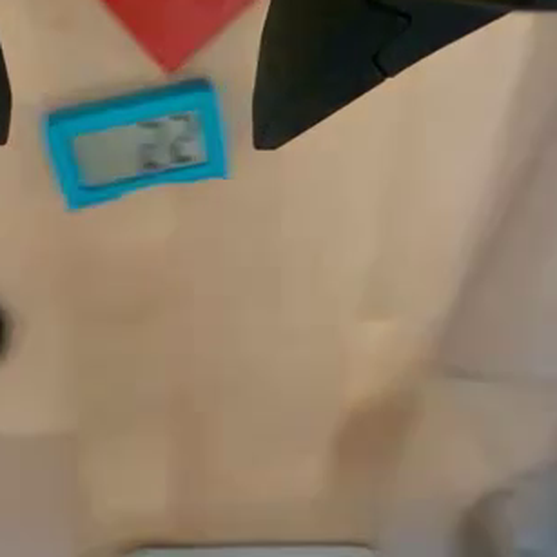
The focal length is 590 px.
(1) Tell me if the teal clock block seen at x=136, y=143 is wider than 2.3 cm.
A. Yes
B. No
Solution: A
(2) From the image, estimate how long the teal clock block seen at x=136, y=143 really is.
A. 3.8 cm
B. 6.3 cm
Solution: B
